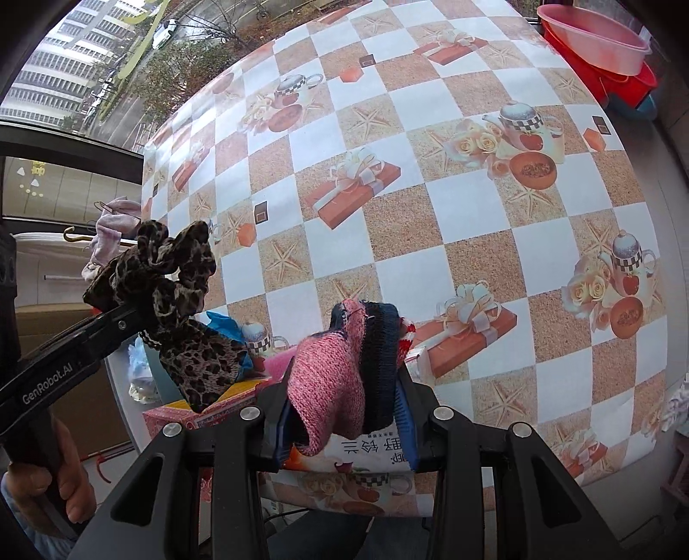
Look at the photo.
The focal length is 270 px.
**Question:** Which object, pixel (184, 437) or pixel (512, 192), has more distance to the camera?
(A) pixel (184, 437)
(B) pixel (512, 192)
**Answer:** (B)

**Question:** How far is pixel (432, 373) away from pixel (184, 437)?
(A) 209 millimetres
(B) 410 millimetres
**Answer:** (A)

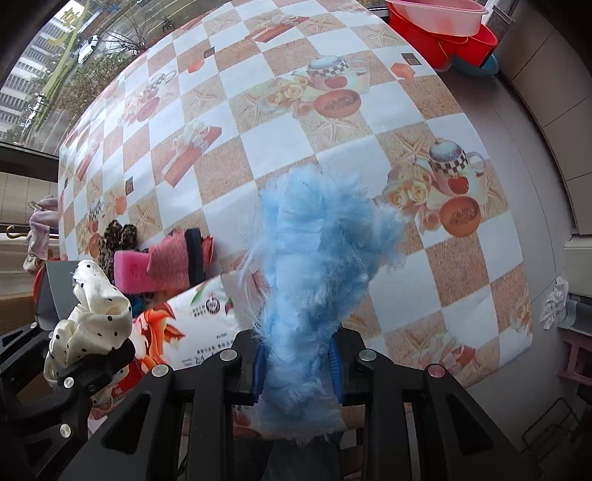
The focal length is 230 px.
**Question:** Which object, pixel (273, 60) or pixel (399, 381), has more distance to the camera?
(A) pixel (399, 381)
(B) pixel (273, 60)
**Answer:** (B)

**Question:** How far is pixel (404, 104) away from pixel (249, 99)?
(A) 39 millimetres
(B) 180 millimetres
(C) 18 millimetres
(D) 84 millimetres
**Answer:** (B)

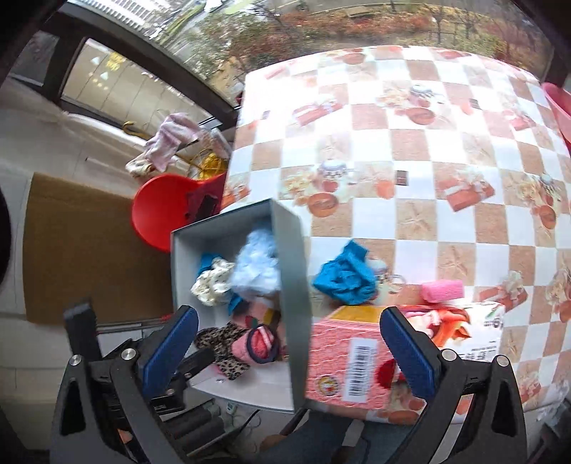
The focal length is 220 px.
**Question:** Which object, pixel (162, 313) or pixel (292, 146), has more distance to the camera?
(A) pixel (292, 146)
(B) pixel (162, 313)
**Answer:** (B)

**Question:** How far is pixel (260, 411) away from pixel (292, 338)?
(A) 3526 millimetres
(B) 1033 millimetres
(C) 559 millimetres
(D) 1908 millimetres
**Answer:** (B)

